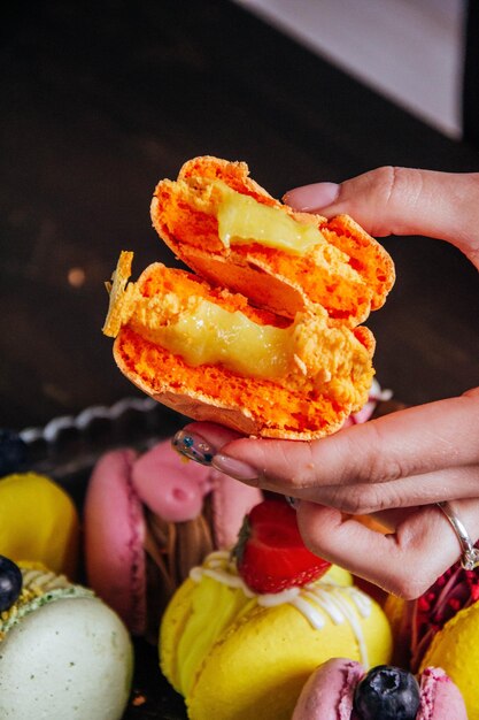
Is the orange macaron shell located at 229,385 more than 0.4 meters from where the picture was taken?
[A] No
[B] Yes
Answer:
A
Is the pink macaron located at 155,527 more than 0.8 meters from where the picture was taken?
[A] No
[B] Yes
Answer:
A
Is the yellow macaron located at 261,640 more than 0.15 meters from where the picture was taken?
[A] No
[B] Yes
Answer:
B
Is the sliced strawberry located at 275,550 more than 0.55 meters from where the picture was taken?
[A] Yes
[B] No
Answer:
B
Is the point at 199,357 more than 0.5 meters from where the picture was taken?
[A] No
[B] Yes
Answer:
A
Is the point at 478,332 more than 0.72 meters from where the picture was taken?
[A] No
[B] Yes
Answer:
A
